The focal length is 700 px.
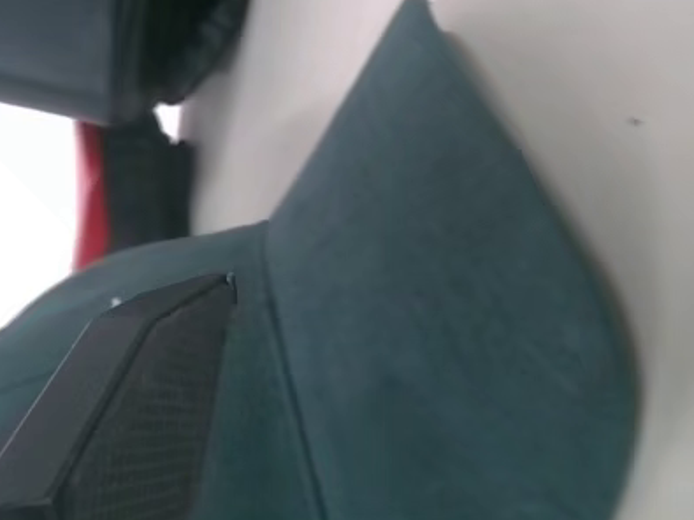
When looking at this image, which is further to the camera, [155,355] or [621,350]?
[621,350]

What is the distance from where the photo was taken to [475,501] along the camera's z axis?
0.128 meters

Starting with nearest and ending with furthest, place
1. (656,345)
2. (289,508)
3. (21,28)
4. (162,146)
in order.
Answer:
(656,345), (289,508), (21,28), (162,146)

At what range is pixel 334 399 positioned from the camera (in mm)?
150

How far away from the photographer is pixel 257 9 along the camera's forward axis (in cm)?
41.4

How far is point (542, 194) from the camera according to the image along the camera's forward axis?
0.129 meters

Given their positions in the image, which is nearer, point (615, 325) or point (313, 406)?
point (615, 325)

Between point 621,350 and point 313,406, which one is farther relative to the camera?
point 313,406

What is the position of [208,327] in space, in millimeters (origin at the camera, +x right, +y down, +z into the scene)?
(-18, 9, 92)

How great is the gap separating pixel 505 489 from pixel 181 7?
344mm

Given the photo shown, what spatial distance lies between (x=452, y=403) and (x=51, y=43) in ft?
1.055

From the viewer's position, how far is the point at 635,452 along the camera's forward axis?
0.111 metres

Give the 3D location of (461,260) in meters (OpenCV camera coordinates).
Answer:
(0.023, 0.000, 0.136)

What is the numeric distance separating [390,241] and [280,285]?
0.036 metres

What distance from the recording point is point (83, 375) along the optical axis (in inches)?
2.72

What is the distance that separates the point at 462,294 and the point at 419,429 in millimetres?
28

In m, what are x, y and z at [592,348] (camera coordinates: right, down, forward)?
(0.043, 0.015, 0.118)

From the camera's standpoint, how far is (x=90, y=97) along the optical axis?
38.7 centimetres

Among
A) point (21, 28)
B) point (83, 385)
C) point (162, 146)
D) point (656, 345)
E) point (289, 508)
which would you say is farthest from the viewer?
point (162, 146)

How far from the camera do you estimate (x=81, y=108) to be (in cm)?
39.3

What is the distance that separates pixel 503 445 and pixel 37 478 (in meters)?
0.087

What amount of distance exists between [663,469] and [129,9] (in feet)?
1.117

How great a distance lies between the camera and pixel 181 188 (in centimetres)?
51.3
